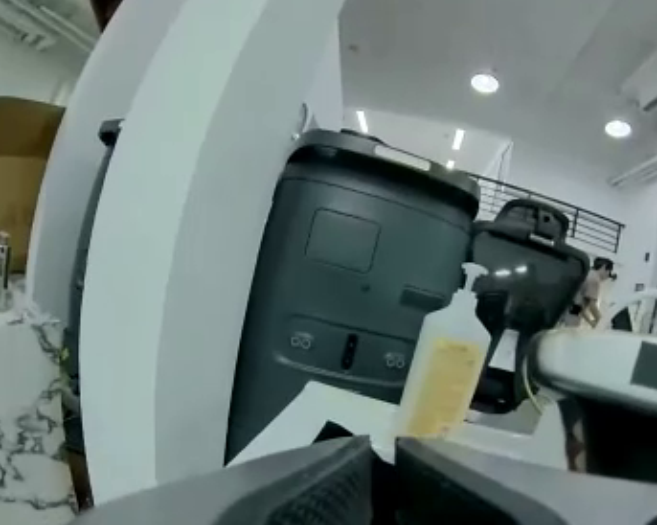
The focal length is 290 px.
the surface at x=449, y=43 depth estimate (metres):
4.15
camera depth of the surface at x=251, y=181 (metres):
0.55
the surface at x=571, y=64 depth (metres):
3.28
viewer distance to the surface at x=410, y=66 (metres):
4.89
